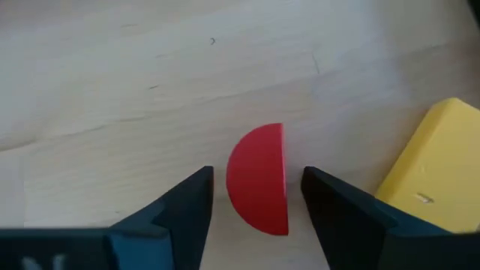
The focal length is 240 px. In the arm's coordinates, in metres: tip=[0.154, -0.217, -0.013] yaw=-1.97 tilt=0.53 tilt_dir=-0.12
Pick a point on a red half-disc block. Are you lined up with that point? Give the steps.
Red half-disc block: at (258, 180)
Going straight down, the gripper lands at: (261, 173)
Offset right in the picture ≈ 0.000 m
Offset up in the picture ≈ -0.002 m
Picture right, in the arm's axes = (cos(yaw), sin(yaw)) = (cos(-1.97), sin(-1.97)) = (-0.389, -0.921)
Picture up, in the arm's axes = (-sin(yaw), cos(yaw)) = (0.921, -0.389)
Move = offset right × picture right + offset up × picture up = 0.000 × (-0.389, -0.921) + (-0.002) × (0.921, -0.389) = (-0.002, 0.001) m
New position = tip + move = (0.154, -0.217) + (-0.002, 0.001) = (0.152, -0.216) m
Length of the move = √((-0.002)² + 0.001²) = 0.002 m
Lined up (within 0.02 m)? 0.002 < 0.02, so yes
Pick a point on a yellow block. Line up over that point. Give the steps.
Yellow block: at (434, 165)
Going straight down, the gripper lands at: (261, 173)
Offset right in the picture ≈ 0.064 m
Offset up in the picture ≈ 0.003 m
Picture right, in the arm's axes = (cos(yaw), sin(yaw)) = (cos(-1.97), sin(-1.97)) = (-0.389, -0.921)
Picture up, in the arm's axes = (-sin(yaw), cos(yaw)) = (0.921, -0.389)
Move = offset right × picture right + offset up × picture up = 0.064 × (-0.389, -0.921) + 0.003 × (0.921, -0.389) = (-0.022, -0.060) m
New position = tip + move = (0.154, -0.217) + (-0.022, -0.060) = (0.132, -0.277) m
Length of the move = √((-0.022)² + (-0.060)²) = 0.064 m
Already lined up (within 0.02 m)? 0.064 ≥ 0.02, so no
